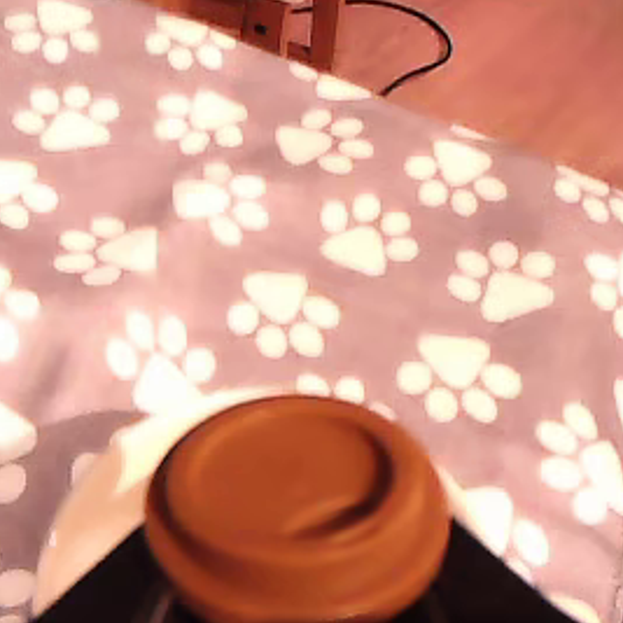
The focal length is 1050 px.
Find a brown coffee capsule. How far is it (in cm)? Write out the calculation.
Pixel: (297, 514)
Opposite edges: (198, 613), (441, 494)
Size in the image = sqrt((441 - 198)^2 + (613 - 494)^2) = 271 px
Actual size ≈ 2.7 cm
Distance from the camera = focal length * actual size / size in the image = 1050 * 2.7 / 271 = 10.5 cm
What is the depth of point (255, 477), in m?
0.108
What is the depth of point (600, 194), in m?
0.361
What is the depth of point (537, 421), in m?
0.300
